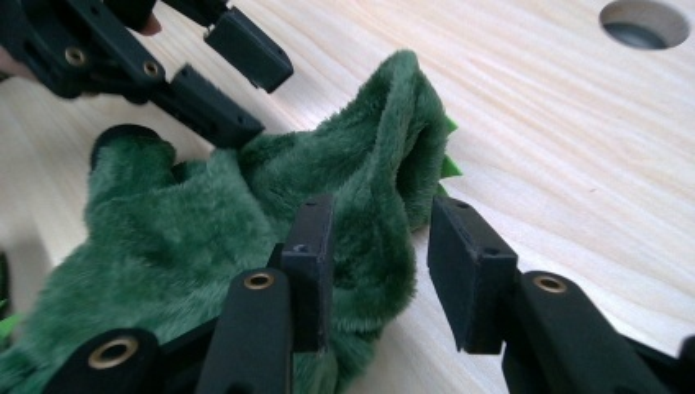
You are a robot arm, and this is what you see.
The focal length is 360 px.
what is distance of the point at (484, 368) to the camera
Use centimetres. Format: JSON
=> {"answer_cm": 14.6}
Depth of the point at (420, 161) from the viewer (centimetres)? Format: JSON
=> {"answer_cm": 16.4}
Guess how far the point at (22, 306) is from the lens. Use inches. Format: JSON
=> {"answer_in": 7.0}
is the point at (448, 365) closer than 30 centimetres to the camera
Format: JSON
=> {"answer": true}
